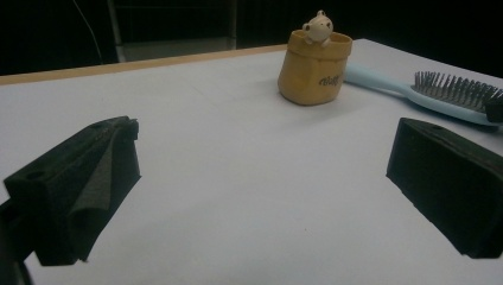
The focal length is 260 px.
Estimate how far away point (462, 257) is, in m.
0.164
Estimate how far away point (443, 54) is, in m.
0.691
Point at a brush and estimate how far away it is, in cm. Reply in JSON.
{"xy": [438, 92], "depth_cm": 33.9}
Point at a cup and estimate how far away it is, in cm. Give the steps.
Position in the image: (312, 71)
Endpoints: (304, 104), (320, 42)
Apparent size = √((320 - 304)² + (104 - 42)²) = 64 px
Actual size ≈ 7.3 cm
Depth = focal length · actual size / apparent size = 260 · 7.3 / 64 = 29.7 cm
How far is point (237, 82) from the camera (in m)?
0.372
